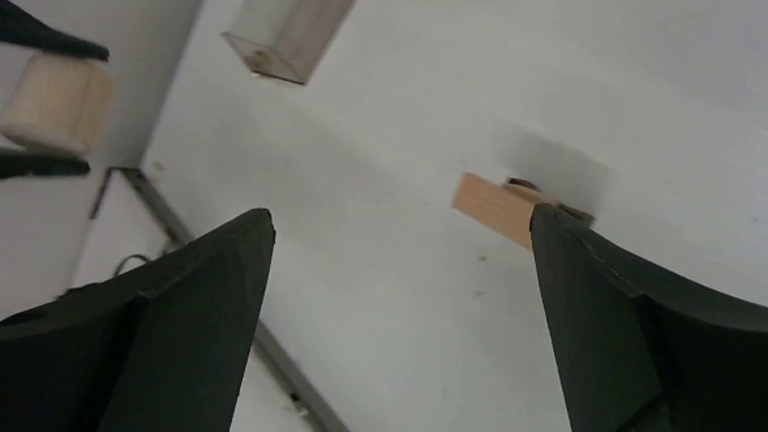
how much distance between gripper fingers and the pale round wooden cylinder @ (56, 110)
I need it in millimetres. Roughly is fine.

135

